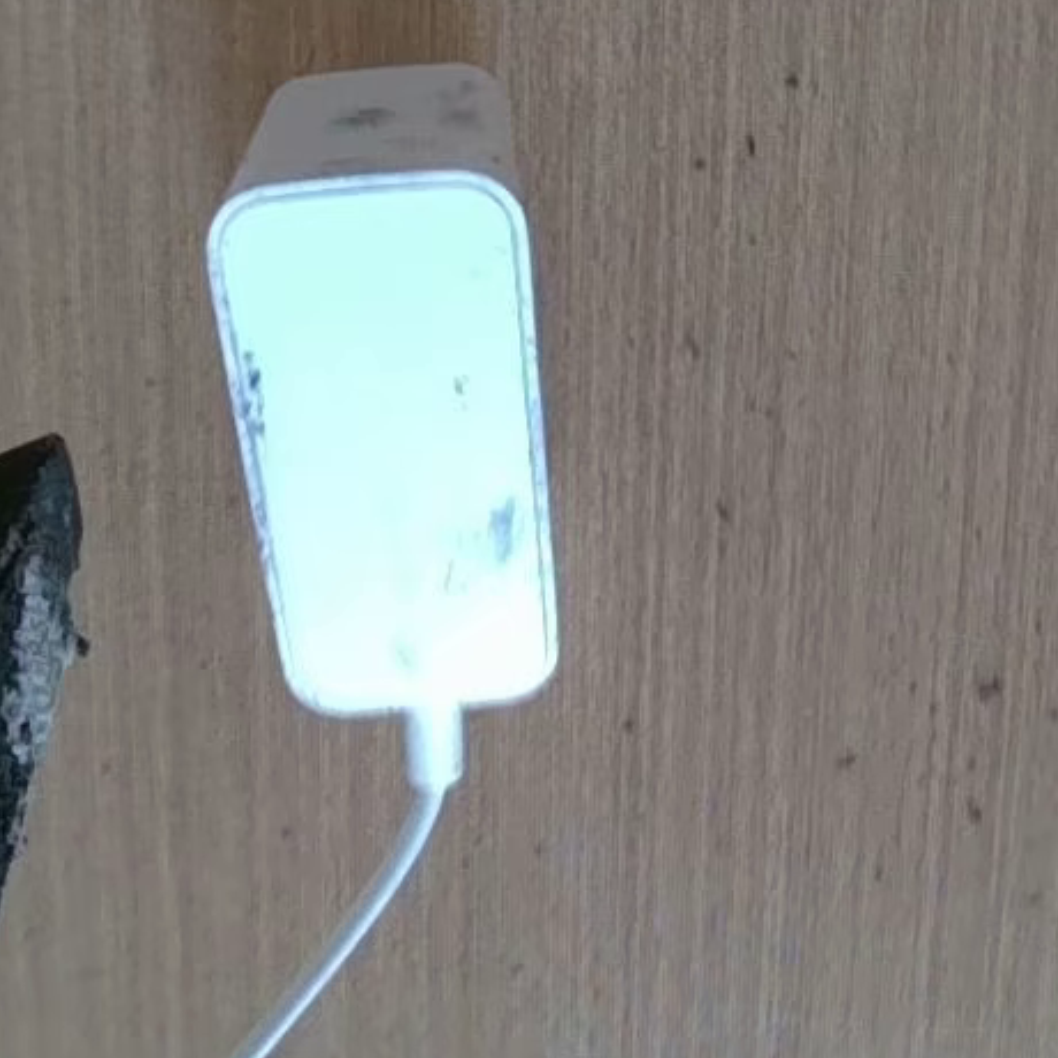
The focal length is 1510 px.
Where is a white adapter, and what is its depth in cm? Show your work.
Location: (369, 233)
Edges: (234, 406), (536, 376)
Span in pixels = √((536 - 234)² + (406 - 376)²) = 303 px
True span ≈ 2.7 cm
Distance from the camera = focal length × true span / span in pixels = 1510 × 2.7 / 303 = 13.5 cm
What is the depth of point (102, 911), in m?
0.21
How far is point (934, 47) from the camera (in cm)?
19.0
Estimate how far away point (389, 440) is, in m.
0.14
